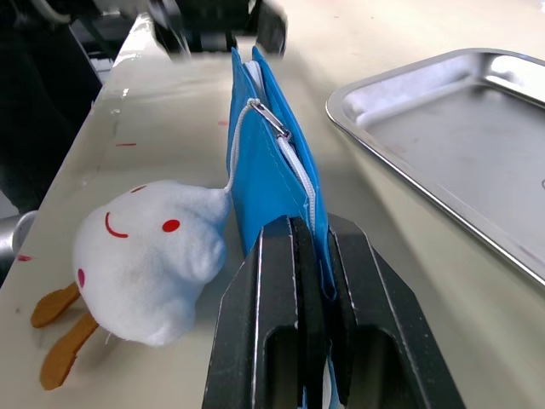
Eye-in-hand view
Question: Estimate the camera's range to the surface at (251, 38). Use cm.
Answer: I'd say 24.9 centimetres.

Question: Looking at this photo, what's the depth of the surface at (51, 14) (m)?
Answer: 0.300 metres.

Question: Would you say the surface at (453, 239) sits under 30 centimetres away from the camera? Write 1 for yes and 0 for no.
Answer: 1

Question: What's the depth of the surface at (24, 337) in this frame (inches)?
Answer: Depth: 6.0 inches.

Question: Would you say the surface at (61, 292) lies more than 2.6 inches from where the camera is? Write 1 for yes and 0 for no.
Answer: 1

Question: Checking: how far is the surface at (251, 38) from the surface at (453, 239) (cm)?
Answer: I'd say 19.3 centimetres.

